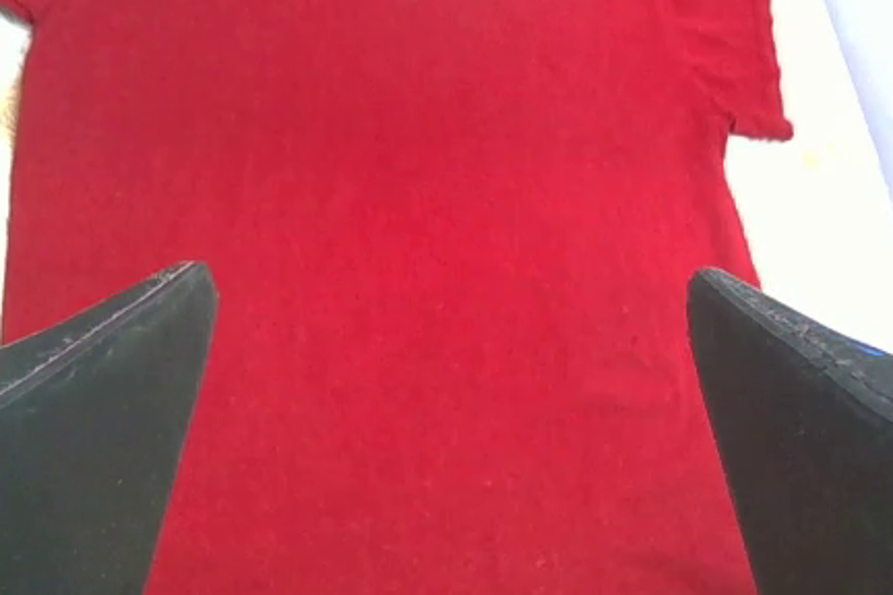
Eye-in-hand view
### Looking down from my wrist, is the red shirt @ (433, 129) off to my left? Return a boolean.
True

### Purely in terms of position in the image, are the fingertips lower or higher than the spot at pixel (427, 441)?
Higher.

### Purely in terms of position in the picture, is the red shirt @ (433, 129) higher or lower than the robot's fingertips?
Higher.

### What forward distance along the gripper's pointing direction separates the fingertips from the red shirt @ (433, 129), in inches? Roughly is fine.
11in.

